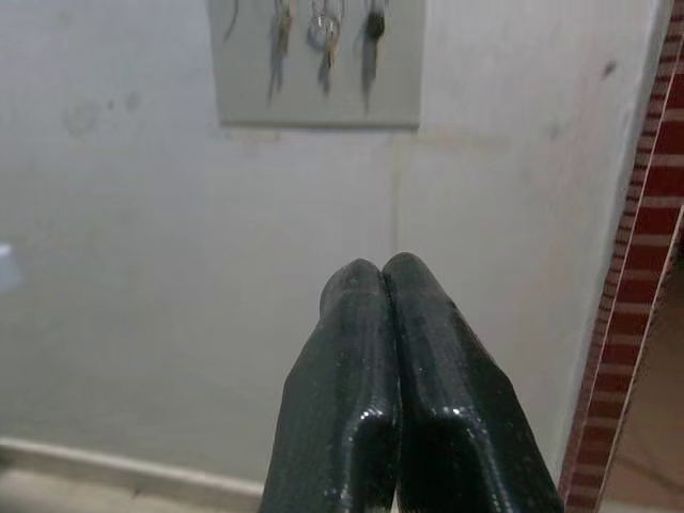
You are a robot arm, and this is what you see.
How far does the camera sit from point (105, 252) in centimeters? Leave out the unit. -> 80.0
Depth to point (602, 302), please. Report lengths in centimeters. Leave out the unit. -> 62.1
What's the camera depth reading for point (364, 362) in centimeters? Leave out the unit. -> 6.1
Distance of point (417, 228) from the lens in centimeters? Leave out the unit. -> 65.2
Quick one: how much further out is point (114, 217) than point (285, 159) in centimeters? Leave out the unit. -> 11.8
Say the depth of point (224, 84). Report lengths in centimeters. Leave out the unit. -> 63.1
